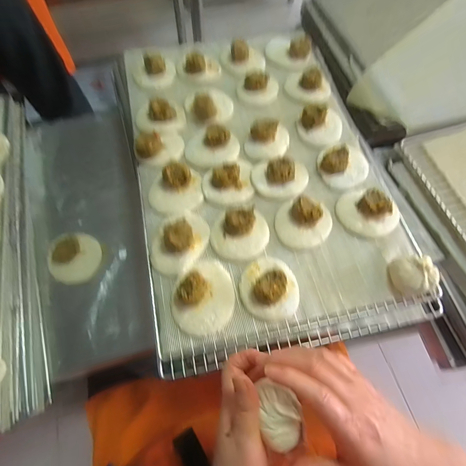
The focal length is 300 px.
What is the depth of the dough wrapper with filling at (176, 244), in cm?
43.1
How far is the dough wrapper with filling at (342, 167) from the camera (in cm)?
49.8
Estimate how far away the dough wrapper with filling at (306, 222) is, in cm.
45.2
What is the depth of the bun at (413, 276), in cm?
41.4
